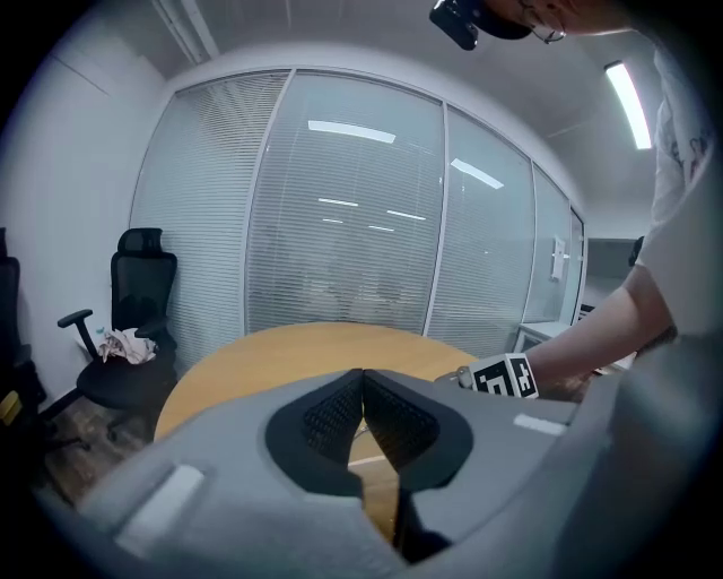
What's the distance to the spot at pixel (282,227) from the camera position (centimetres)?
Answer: Estimated at 83.1 cm.
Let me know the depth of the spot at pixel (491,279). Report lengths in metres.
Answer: I'd say 1.076 m.
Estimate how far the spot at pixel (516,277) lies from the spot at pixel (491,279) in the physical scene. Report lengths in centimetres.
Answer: Roughly 34.0 cm in a straight line.
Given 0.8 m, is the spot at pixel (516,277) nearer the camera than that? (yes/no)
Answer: no
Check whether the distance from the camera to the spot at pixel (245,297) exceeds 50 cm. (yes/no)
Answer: yes
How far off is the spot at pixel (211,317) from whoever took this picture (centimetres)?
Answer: The camera is 82.5 cm from the spot at pixel (211,317).
